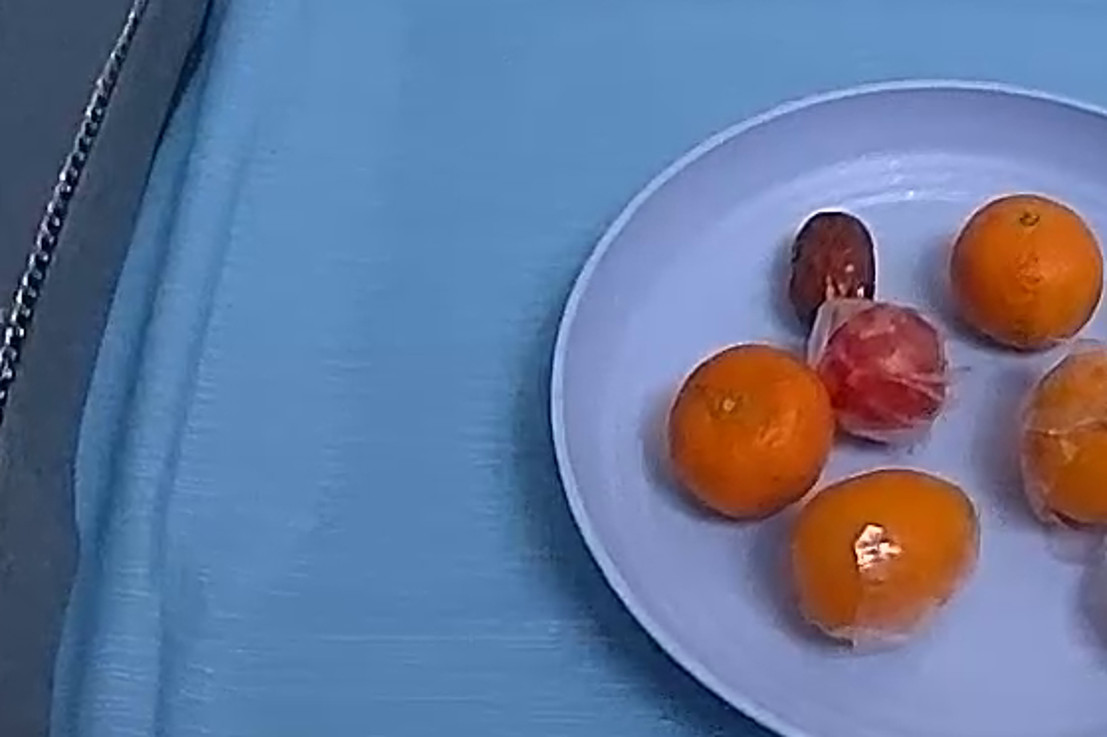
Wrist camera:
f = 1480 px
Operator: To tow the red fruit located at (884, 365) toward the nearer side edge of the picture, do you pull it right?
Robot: yes
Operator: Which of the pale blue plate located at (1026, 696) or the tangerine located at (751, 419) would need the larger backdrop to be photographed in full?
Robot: the pale blue plate
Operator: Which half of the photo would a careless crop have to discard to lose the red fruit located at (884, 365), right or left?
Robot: right
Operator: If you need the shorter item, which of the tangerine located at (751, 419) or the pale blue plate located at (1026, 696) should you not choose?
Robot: the pale blue plate
